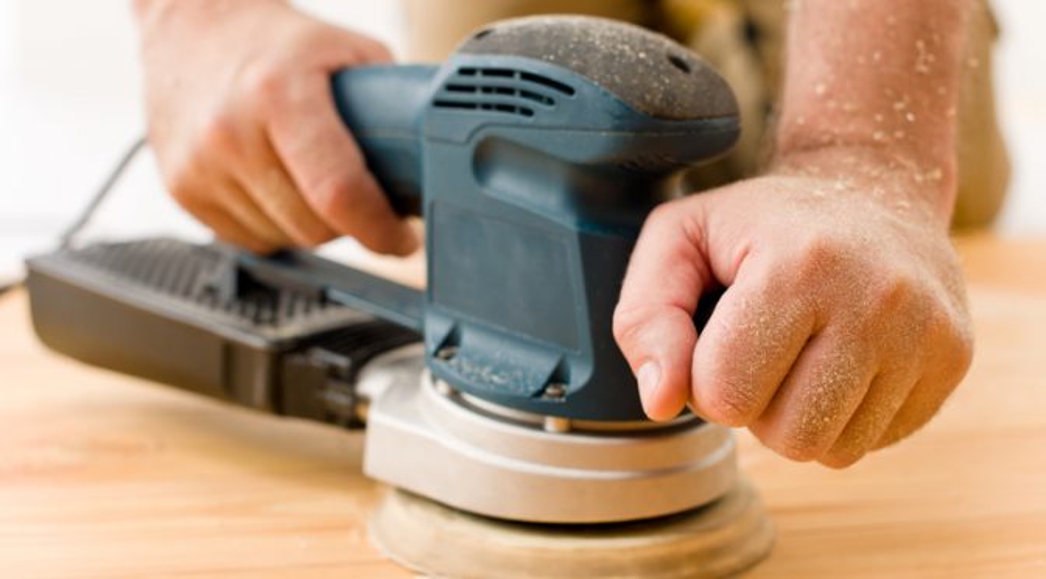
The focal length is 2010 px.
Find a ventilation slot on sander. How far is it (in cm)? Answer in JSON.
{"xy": [500, 91], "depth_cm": 60.8}
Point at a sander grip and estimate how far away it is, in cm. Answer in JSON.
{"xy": [388, 125], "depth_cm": 66.6}
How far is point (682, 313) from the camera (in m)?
0.555
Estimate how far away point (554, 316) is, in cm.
60.6
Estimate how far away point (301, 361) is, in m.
0.702
